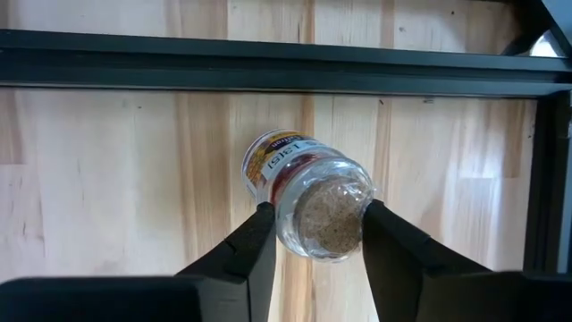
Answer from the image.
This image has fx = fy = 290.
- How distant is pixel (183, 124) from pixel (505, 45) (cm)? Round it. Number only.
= 19
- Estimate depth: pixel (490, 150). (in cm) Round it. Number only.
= 17
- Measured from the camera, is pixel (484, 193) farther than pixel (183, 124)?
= Yes.
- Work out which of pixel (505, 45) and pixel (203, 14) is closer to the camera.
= pixel (203, 14)
